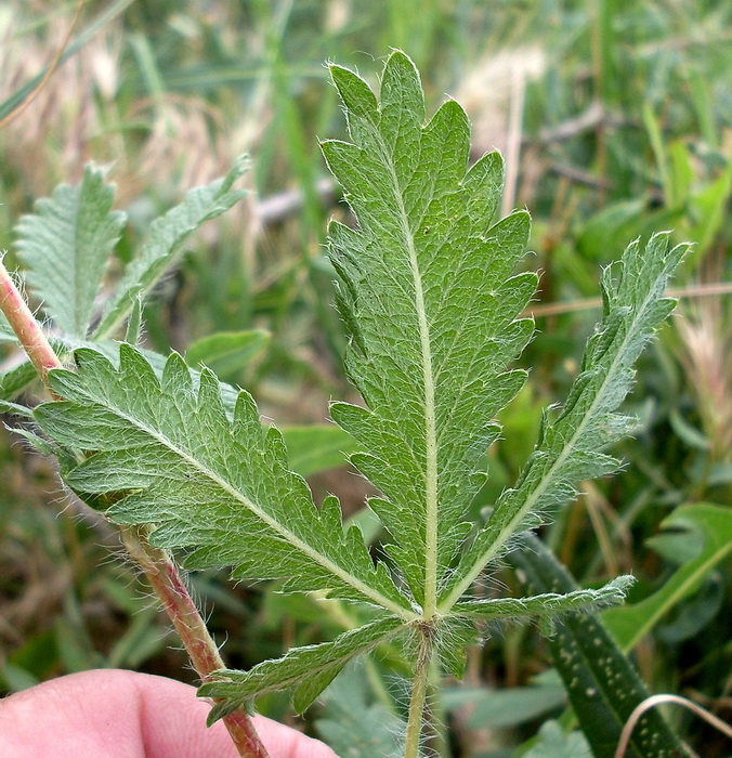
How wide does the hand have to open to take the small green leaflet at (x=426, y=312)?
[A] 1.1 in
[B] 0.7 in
B
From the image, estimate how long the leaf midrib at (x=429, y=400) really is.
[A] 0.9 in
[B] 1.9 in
B
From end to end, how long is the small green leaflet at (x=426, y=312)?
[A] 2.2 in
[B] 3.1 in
A
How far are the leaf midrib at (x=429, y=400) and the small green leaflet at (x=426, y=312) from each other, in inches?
0.3 in
